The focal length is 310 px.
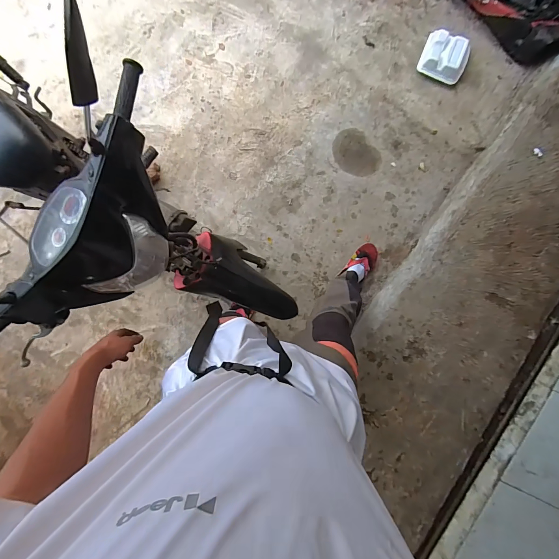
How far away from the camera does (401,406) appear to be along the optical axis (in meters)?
1.237

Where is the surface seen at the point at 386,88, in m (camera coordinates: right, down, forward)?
(0.444, -0.789, 1.295)

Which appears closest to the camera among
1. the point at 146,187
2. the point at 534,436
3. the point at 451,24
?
the point at 146,187

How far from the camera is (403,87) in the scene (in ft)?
4.241

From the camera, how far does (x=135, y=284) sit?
0.675 metres

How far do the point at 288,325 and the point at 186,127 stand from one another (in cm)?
96.6

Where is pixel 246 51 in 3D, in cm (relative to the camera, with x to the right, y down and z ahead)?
(-13.7, -96.3, 132.3)

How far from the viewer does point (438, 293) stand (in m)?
1.187

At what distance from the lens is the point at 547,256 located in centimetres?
117.4

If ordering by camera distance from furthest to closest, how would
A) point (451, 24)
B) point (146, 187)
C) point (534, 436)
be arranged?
1. point (451, 24)
2. point (534, 436)
3. point (146, 187)

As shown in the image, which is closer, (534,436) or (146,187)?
(146,187)

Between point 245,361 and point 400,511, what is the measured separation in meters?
1.230

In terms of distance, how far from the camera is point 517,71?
1252mm

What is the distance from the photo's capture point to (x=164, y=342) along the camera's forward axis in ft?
4.656

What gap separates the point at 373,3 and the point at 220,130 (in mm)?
806

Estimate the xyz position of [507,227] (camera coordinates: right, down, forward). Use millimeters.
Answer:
(849, -194, 1163)

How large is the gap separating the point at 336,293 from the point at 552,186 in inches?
35.48

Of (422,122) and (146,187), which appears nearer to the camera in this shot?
(146,187)

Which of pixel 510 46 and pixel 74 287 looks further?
pixel 510 46

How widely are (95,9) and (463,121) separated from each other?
1608 mm

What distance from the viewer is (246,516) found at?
0.189 m

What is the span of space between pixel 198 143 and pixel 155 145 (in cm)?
18.6

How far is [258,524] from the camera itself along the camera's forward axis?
0.611ft
